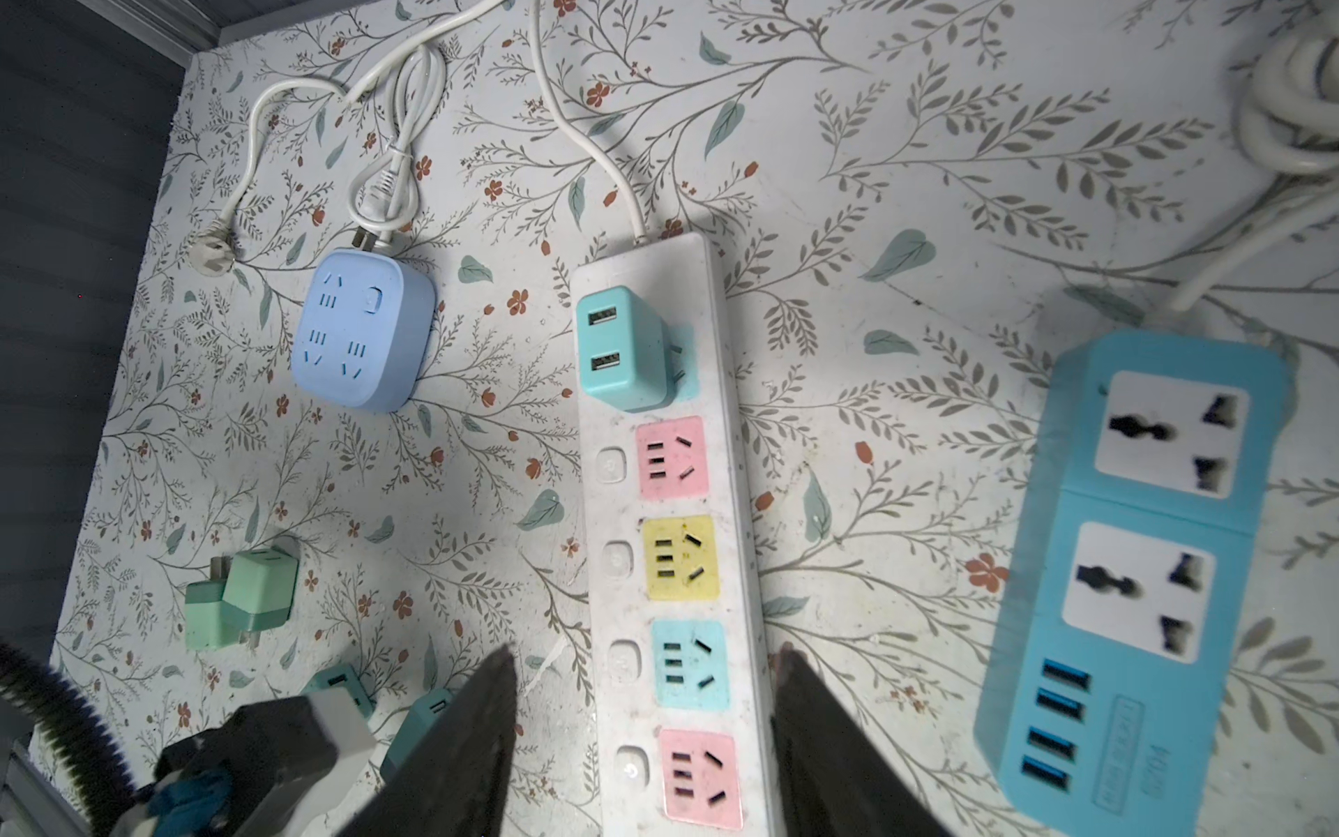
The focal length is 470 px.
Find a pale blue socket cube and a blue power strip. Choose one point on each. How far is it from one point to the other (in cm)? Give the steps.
Pale blue socket cube: at (363, 326), depth ≈ 31.1 cm
Blue power strip: at (1137, 566), depth ≈ 15.3 cm
Difference in the image plane ≈ 36.1 cm
Depth difference = 31.1 − 15.3 = 15.8 cm
Total distance = √(difference in the image plane² + depth difference²) = √(36.1² + 15.8²) = 39.4 cm
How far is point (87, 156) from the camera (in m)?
0.486
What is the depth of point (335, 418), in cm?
35.6
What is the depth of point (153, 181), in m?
0.528
